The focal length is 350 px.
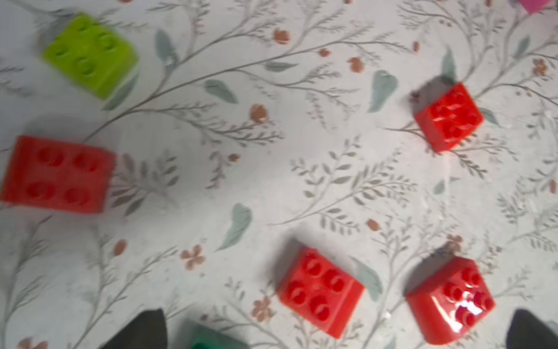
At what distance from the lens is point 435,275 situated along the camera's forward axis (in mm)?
234

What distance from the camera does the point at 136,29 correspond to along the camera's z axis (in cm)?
22.5

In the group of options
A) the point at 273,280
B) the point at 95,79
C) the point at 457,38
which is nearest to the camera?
the point at 95,79

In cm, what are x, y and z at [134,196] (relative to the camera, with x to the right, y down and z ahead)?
(-7.9, 1.0, 22.0)

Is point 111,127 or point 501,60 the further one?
point 501,60

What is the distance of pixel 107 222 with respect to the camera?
217mm

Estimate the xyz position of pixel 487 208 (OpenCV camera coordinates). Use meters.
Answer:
(0.156, 0.024, 0.248)

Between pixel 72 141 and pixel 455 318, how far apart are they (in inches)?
9.73

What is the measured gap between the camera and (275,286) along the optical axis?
0.23 metres

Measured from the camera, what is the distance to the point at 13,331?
0.686ft

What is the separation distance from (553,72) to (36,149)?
1.205ft

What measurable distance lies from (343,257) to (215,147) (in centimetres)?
10.4

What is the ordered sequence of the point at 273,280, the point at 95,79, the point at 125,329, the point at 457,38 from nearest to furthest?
the point at 125,329 < the point at 95,79 < the point at 273,280 < the point at 457,38

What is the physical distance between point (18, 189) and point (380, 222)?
7.86 inches

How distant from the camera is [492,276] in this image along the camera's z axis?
0.802 feet

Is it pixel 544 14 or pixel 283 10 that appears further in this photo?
pixel 544 14

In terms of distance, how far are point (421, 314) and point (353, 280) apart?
0.06 metres

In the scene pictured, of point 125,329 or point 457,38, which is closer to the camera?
point 125,329

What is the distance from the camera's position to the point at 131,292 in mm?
216

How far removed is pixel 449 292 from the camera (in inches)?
8.57

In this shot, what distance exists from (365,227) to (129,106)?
16.3 cm

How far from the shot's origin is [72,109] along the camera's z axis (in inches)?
8.61

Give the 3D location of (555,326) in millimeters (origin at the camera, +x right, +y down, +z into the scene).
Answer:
(205, 105, 248)
